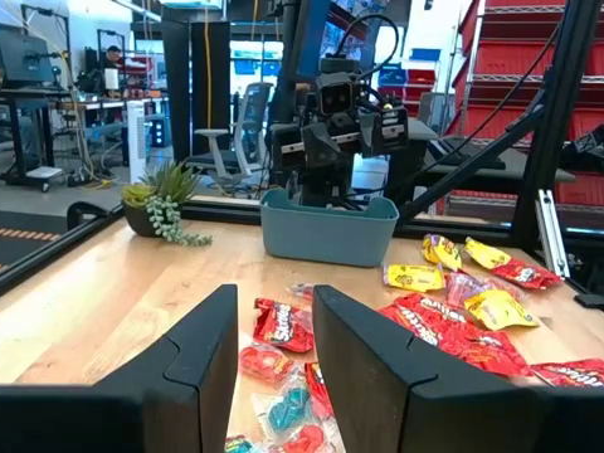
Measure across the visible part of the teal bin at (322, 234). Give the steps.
Actual size ~ 18.7 cm
Edges: (261, 222), (392, 234)
Size in the image = sqrt((392 - 261)**2 + (234 - 222)**2) = 132 px
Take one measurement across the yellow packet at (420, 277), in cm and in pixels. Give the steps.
Actual size ~ 7.7 cm
Edges: (384, 276), (443, 279)
Size in the image = sqrt((443 - 384)**2 + (279 - 276)**2) = 59 px
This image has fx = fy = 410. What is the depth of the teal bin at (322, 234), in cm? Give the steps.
Depth = focal length * actual size / size in the image = 410 * 18.7 / 132 = 58.1 cm
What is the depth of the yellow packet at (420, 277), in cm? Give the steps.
Depth = focal length * actual size / size in the image = 410 * 7.7 / 59 = 53.5 cm
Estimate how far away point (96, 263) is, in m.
0.580
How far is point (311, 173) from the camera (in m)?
0.725
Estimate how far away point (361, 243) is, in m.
0.584
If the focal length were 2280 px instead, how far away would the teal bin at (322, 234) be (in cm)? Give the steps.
Depth = focal length * actual size / size in the image = 2280 * 18.7 / 132 = 323.0 cm
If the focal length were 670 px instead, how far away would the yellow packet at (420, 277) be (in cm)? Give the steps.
Depth = focal length * actual size / size in the image = 670 * 7.7 / 59 = 87.4 cm
